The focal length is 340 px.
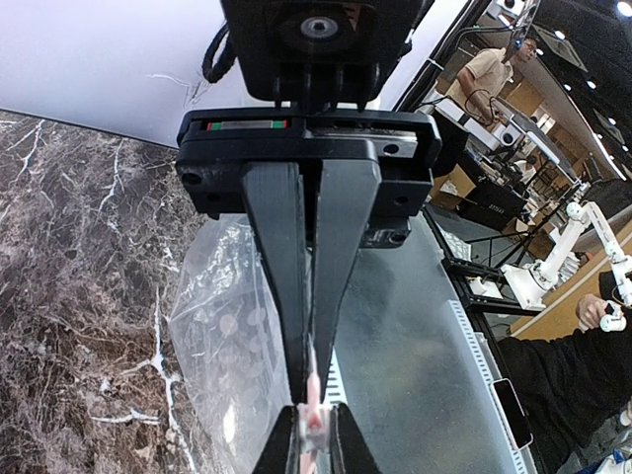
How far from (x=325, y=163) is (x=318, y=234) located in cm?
2.3

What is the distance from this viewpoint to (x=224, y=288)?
0.442m

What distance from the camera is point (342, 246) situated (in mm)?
105

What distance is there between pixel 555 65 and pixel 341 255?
6.006 metres

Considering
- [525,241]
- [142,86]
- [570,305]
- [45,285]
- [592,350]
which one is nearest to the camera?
[45,285]

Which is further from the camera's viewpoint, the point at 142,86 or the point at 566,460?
the point at 566,460

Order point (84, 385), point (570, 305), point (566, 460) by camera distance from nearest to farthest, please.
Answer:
point (84, 385) < point (566, 460) < point (570, 305)

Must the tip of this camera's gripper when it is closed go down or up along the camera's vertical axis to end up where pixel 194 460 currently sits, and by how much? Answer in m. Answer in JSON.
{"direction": "down", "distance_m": 0.169}

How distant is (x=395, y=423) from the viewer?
0.416m

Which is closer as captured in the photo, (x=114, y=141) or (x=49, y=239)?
(x=49, y=239)

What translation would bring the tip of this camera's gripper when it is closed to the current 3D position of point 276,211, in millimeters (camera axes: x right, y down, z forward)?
(-12, -62, 12)

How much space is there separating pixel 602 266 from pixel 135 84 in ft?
8.113

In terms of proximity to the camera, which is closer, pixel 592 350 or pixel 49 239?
pixel 49 239

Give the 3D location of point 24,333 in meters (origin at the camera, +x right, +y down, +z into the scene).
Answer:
(-0.304, 0.102, 0.265)

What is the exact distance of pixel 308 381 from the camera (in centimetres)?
9.9

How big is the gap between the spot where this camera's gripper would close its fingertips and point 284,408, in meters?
0.012

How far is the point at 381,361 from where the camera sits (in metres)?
0.485

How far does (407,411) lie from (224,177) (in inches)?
17.99

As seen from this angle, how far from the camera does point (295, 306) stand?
4.00 inches

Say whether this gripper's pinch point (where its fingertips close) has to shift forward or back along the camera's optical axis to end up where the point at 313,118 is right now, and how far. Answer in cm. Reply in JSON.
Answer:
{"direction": "forward", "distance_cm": 2.7}

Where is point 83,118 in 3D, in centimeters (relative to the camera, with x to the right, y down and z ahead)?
(-46.3, -24.9, 56.5)

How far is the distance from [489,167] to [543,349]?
3.141 m

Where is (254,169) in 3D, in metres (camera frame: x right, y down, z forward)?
(-0.017, -0.022, 0.107)

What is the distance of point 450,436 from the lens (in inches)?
17.12

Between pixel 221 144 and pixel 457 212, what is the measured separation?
3622 mm

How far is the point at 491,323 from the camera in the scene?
71.9 centimetres

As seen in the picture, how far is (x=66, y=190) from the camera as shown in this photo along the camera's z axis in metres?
0.413
